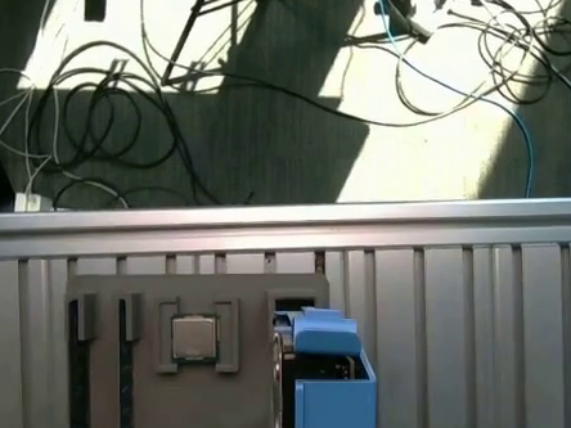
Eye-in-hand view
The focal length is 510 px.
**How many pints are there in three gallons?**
24 pints

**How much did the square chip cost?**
Can't tell from the photo

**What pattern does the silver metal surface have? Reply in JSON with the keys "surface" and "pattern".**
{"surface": "silver metal", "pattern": "parallel ridges and grooves"}

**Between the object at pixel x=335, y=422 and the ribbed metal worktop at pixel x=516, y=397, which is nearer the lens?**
object at pixel x=335, y=422

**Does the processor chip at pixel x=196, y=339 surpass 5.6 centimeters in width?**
no

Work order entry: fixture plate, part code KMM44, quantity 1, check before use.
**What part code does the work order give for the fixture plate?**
The part code given for the fixture plate is KMM44.

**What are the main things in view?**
Cables, a ribbed metal surface, a grey fixture, a square chip and a blue gripper-like part

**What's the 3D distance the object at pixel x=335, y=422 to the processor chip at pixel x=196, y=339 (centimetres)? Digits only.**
28.7

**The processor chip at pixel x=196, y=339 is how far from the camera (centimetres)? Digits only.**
39.0

